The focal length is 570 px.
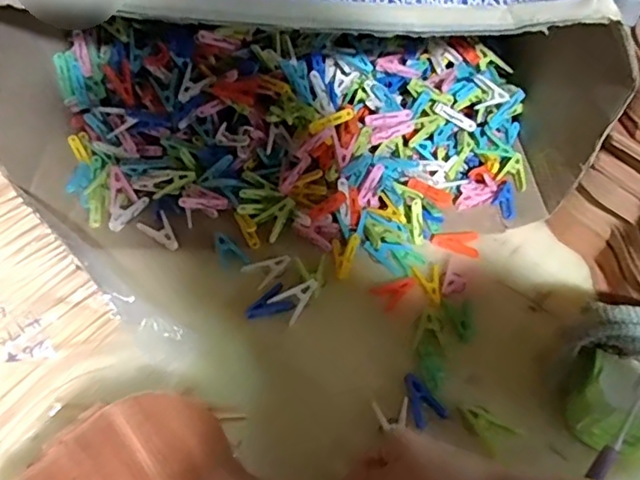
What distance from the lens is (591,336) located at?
0.507 meters

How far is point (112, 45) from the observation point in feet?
2.276

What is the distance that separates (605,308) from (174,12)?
0.456m

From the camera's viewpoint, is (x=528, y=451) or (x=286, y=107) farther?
(x=286, y=107)

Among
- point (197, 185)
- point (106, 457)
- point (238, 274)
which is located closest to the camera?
point (106, 457)

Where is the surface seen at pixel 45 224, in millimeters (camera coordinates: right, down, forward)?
(-276, -15, 574)

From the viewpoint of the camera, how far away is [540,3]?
0.478m

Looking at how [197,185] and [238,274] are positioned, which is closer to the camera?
[238,274]

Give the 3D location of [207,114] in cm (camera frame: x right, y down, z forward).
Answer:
(-14.1, -15.8, 71.7)

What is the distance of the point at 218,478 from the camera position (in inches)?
17.71

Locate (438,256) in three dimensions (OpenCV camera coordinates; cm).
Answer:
(13.9, 1.9, 67.5)

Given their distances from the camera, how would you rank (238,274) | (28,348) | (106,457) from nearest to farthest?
(106,457) → (28,348) → (238,274)

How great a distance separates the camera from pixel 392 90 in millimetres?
739

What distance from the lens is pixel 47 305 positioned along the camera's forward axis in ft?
1.833

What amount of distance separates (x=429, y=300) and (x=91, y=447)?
1.187 ft

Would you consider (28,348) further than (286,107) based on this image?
No

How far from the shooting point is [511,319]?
0.647 meters

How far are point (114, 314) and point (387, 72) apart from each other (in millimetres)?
433

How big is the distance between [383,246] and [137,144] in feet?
1.074

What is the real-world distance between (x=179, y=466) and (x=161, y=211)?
326mm

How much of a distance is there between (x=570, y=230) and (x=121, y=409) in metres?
0.533

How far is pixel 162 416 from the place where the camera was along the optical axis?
1.562ft

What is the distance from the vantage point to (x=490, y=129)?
0.731 meters
